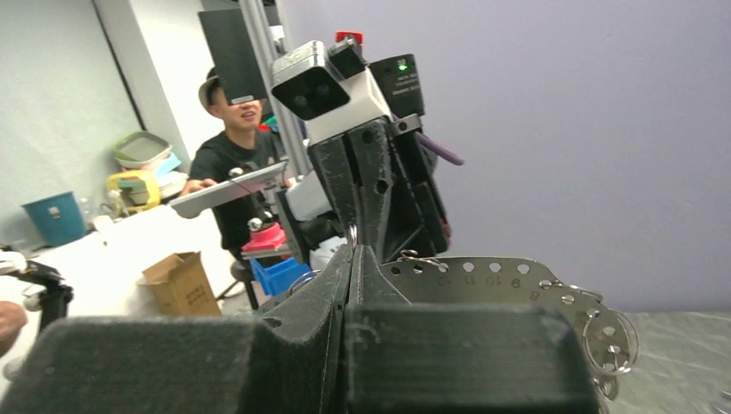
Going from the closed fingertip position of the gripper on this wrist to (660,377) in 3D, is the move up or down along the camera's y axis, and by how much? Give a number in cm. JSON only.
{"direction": "down", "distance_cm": 21.5}

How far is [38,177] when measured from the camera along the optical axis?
229.8cm

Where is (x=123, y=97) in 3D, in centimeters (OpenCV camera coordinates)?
(-195.6, -85.1, 291.5)

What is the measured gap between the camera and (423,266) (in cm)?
22.9

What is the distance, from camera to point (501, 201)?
0.676 m

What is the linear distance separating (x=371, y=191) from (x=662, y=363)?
0.555 m

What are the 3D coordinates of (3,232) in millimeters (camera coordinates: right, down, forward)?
(-2088, 154, 2099)

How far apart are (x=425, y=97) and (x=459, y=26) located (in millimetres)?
126

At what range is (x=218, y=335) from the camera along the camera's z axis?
0.107 ft

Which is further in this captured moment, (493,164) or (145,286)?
(145,286)

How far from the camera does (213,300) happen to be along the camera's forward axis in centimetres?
268.3

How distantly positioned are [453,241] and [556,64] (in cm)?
35.2

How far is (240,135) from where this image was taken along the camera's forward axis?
51.31 inches

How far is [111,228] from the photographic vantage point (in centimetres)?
237.4

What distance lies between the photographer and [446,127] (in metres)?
0.667

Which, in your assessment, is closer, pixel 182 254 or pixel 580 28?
pixel 580 28

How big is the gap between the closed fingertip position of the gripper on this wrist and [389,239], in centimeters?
8.7

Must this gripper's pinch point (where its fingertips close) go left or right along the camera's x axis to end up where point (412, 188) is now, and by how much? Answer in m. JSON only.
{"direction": "right", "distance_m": 0.033}

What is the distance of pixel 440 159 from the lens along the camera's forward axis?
2.262 feet

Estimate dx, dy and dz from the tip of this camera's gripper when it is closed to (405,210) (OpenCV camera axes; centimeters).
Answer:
(2.8, -1.6, 10.0)

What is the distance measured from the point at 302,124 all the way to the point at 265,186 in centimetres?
23.1

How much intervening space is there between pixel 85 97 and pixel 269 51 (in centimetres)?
268.9

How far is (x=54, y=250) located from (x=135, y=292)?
1.719 ft

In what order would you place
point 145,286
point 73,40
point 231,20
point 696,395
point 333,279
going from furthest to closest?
point 73,40
point 145,286
point 231,20
point 696,395
point 333,279

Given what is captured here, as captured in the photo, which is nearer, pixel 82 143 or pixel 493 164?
pixel 493 164

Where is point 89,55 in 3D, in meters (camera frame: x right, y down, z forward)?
(-2.081, -1.100, 2.719)

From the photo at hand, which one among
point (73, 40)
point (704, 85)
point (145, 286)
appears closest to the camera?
point (704, 85)
